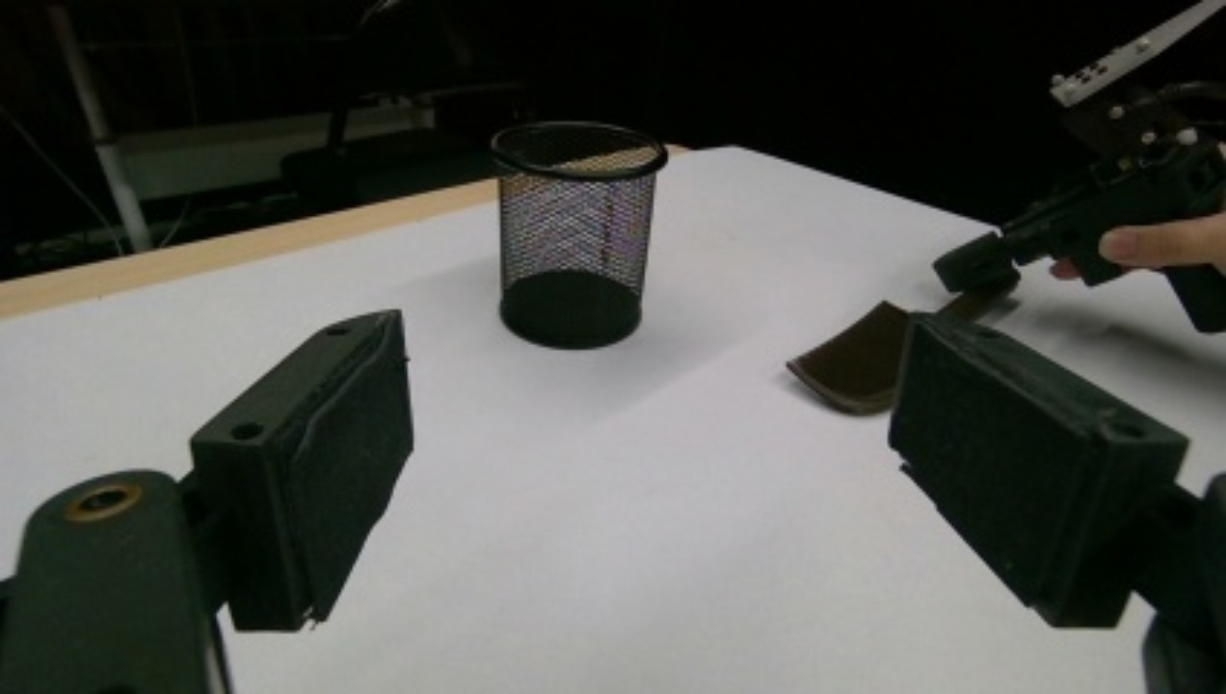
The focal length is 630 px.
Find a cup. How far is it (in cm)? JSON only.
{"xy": [568, 281], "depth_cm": 32.0}
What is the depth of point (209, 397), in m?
0.286
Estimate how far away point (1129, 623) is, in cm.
22.2
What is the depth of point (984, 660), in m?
0.206
